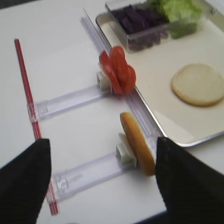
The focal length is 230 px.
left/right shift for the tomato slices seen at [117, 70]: right 2.9 cm
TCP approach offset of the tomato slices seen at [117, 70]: 28.2 cm
